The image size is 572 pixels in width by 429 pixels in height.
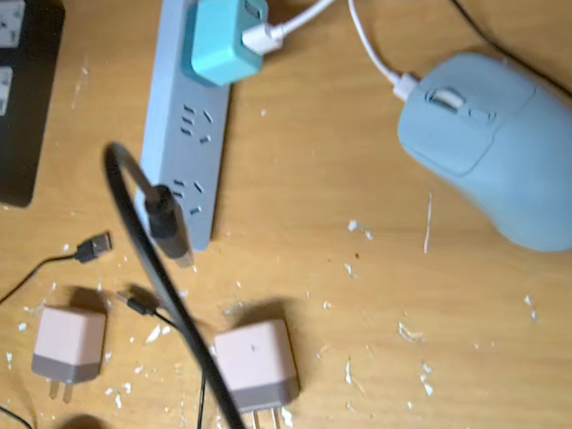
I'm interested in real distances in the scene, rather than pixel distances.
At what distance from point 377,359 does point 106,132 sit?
245 mm

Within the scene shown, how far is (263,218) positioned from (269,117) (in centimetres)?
6.1

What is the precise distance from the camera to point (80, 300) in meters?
0.315

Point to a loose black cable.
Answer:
[148, 259]

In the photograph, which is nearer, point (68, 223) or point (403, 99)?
point (403, 99)

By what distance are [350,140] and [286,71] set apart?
0.062m

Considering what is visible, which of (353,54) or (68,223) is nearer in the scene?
(353,54)

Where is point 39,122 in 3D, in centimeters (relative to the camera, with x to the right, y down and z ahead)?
(-19.6, -6.7, 34.4)

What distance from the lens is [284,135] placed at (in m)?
0.287

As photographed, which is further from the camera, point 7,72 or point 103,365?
point 7,72

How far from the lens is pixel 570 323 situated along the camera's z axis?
225 mm

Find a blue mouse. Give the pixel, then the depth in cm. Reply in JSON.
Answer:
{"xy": [504, 152], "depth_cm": 21.4}

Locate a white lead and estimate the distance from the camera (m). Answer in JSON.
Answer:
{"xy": [267, 36], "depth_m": 0.238}

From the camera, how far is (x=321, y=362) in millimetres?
257

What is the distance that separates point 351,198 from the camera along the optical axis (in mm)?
267

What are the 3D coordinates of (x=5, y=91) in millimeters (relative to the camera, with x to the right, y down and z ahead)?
(-212, -86, 326)

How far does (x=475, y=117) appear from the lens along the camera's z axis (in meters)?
0.221

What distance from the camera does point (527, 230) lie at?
22.1 cm

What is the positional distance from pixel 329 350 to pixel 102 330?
16.2 centimetres

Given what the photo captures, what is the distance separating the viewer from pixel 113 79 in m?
0.335
